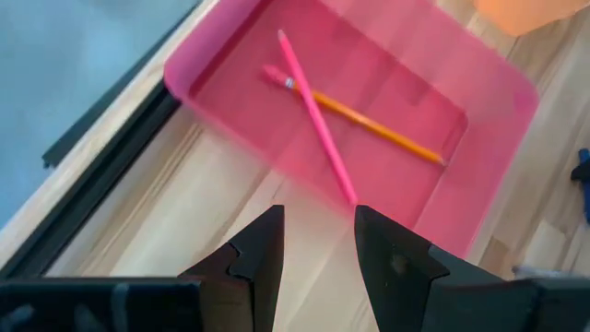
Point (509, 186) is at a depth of 0.317 m.
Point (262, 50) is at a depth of 0.282 m.
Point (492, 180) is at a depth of 0.241 m.
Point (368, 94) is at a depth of 0.300 m.
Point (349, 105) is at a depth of 0.294 m.
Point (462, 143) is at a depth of 0.311 m.
